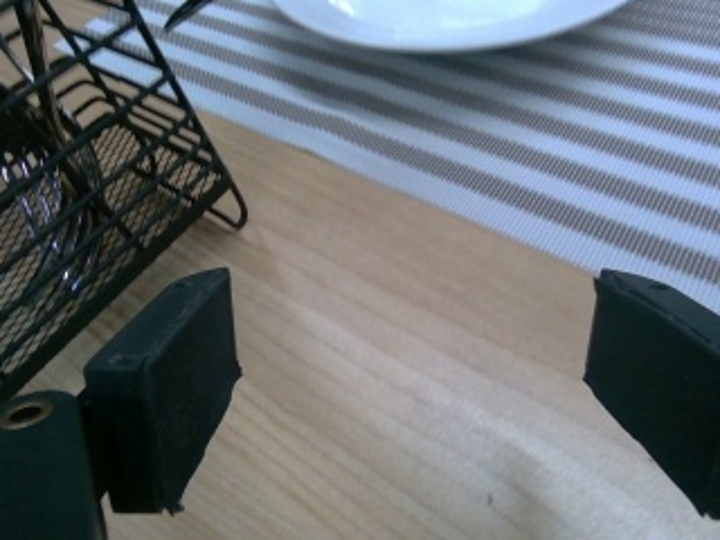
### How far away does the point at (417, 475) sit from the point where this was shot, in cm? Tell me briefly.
The point at (417, 475) appears at a camera distance of 14.8 centimeters.

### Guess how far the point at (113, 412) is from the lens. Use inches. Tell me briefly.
From the viewpoint of this photo, the point at (113, 412) is 2.6 inches away.

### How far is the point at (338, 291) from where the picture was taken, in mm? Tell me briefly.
Along the camera's viewing axis, the point at (338, 291) is 188 millimeters out.

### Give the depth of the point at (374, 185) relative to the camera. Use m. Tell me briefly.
Seen from the camera, the point at (374, 185) lies at a depth of 0.215 meters.

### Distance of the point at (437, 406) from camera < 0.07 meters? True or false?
False.

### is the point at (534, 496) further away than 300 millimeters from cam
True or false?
False.

